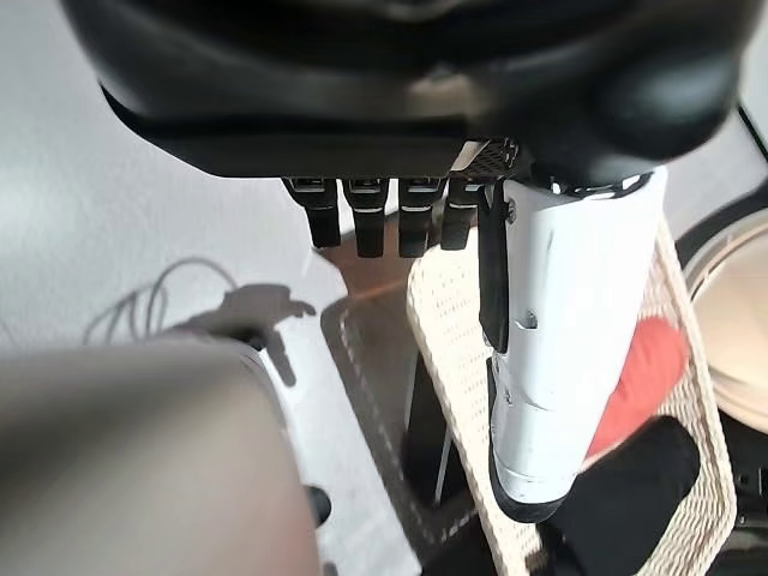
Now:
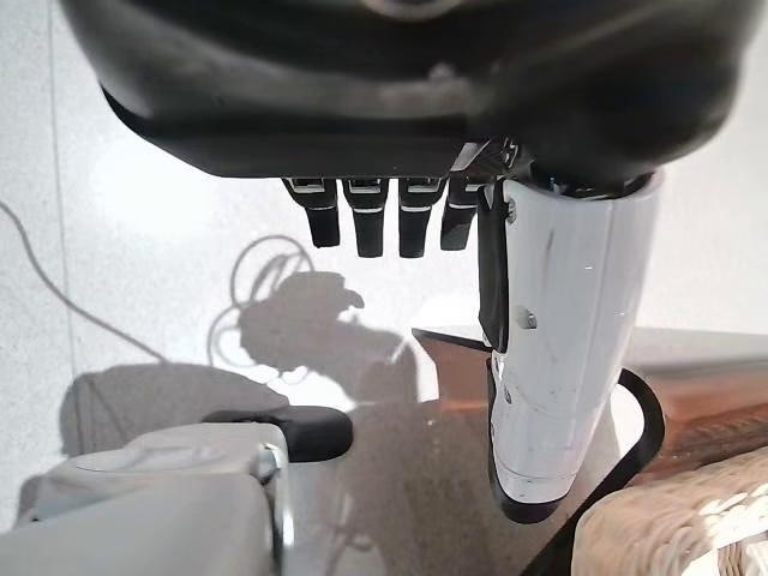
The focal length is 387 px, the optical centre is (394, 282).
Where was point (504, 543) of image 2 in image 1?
[427, 371]
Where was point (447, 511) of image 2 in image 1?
[379, 362]
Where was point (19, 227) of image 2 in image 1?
out of view
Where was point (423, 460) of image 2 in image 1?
[352, 332]
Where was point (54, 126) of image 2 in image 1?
out of view
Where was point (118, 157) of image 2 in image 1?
out of view
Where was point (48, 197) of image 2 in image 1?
out of view
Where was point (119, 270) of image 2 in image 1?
[29, 247]
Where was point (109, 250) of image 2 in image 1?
[12, 231]
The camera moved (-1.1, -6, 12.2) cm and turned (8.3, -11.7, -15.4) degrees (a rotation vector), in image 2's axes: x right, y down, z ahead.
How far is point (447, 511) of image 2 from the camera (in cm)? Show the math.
Match in image 1: (379, 362)
Lens distortion: small
Corrected for the turn = (379, 362) rotated by (-8.3, 11.7, 15.4) degrees = (429, 427)
Shift in y = 427 - 511 = -84 px
Pixels from centre = 427 - 282 = 145 px
Depth = (focal length * move down - pixels from centre * move ahead) / shift = (387 * (-6) - 145 * 12.2) / (-84) = (-2322 - 1769) / (-84) = -4091 / (-84) = 48.7 cm
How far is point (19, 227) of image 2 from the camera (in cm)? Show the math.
Match in image 1: out of view, so can't triangulate
Estimated depth: about 44.5 cm
